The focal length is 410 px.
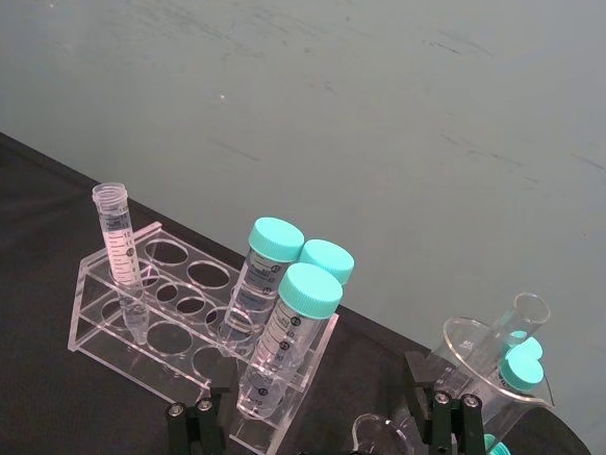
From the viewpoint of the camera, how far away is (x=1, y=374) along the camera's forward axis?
260 millimetres

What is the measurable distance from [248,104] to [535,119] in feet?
1.534

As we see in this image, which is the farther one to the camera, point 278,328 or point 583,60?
point 583,60

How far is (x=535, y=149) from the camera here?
62.0 cm

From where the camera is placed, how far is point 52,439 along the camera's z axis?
0.243m

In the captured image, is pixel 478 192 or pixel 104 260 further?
pixel 478 192

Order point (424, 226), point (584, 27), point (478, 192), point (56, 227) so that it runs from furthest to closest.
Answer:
point (424, 226), point (478, 192), point (584, 27), point (56, 227)

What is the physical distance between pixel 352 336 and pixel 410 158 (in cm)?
39.6

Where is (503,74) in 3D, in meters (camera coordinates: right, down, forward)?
(0.296, -0.226, 0.599)

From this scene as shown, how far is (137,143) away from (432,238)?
1.979 ft

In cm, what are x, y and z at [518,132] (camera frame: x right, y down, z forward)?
(32.7, -14.4, 61.9)

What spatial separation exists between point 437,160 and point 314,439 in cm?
50.5

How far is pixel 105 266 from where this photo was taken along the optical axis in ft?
0.828

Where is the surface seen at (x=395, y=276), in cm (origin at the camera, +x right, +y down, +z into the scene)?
(17.3, 9.2, 77.4)

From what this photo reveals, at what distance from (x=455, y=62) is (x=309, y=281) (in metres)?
0.532

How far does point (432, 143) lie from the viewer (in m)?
0.665

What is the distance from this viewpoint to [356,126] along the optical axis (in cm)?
69.3

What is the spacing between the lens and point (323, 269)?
0.240 meters

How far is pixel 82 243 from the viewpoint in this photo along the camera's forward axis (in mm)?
375

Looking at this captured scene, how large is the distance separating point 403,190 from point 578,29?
1.077 ft

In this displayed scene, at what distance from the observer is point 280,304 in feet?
0.741

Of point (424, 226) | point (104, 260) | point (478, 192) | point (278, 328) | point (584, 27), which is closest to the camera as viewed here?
point (278, 328)

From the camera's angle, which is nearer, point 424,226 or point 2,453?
point 2,453
